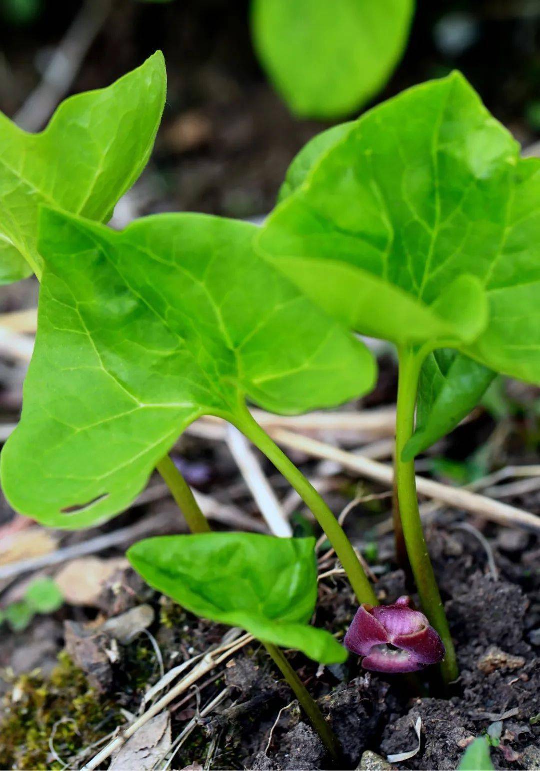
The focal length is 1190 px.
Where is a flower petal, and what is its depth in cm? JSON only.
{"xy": [391, 661], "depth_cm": 24.9}
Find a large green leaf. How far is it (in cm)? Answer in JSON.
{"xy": [243, 585], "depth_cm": 22.9}
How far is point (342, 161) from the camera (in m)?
0.224
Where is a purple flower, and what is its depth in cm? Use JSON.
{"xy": [394, 638], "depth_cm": 24.4}
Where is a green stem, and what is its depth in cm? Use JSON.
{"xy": [414, 509], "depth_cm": 25.5}
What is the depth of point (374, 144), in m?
0.226
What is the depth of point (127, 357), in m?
0.247
